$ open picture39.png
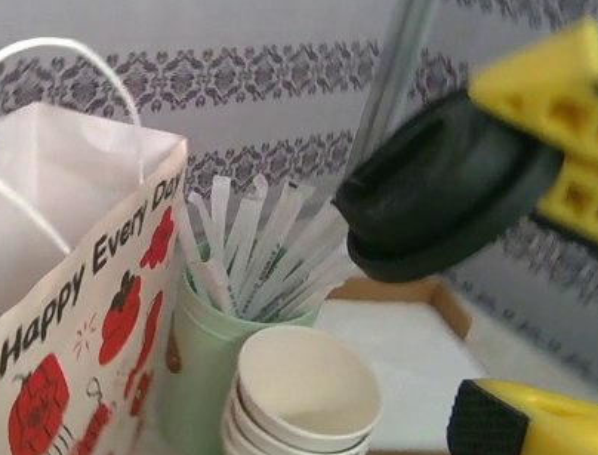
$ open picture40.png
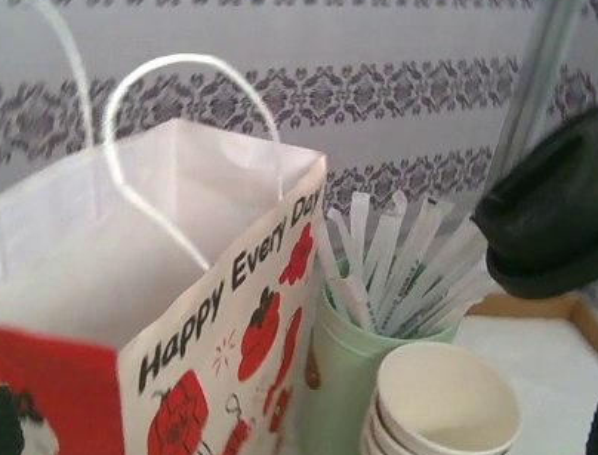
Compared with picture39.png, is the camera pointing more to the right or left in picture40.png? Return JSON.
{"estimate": "left"}

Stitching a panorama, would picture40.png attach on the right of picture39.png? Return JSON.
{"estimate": "no"}

